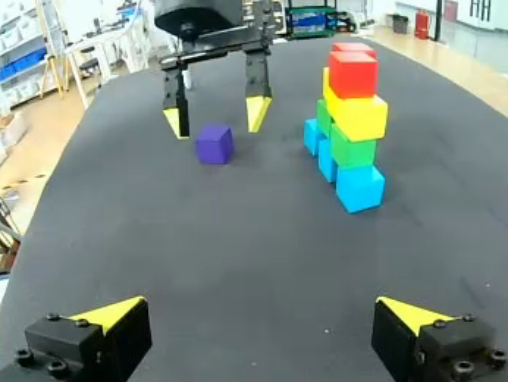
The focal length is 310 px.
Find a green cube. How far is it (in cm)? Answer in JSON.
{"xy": [353, 153], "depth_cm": 24.0}
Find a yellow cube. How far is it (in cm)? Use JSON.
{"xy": [358, 116], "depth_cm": 22.0}
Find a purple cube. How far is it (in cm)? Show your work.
Position in the image: (215, 141)
Edge pixels: (214, 125), (214, 163)
Span in pixels = 163 − 125 = 38 px
True span ≈ 4.1 cm
Distance from the camera = focal length × true span ÷ span in pixels = 310 × 4.1 ÷ 38 = 33.4 cm
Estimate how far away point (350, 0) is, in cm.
383.5
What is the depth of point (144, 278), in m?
0.219
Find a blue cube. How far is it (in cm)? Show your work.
Position in the image: (358, 188)
Edge pixels: (358, 168), (362, 209)
Span in pixels = √((362 − 358)² + (209 − 168)²) = 41 px
True span ≈ 3.4 cm
Distance from the camera = focal length × true span ÷ span in pixels = 310 × 3.4 ÷ 41 = 25.7 cm
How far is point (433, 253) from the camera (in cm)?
21.4
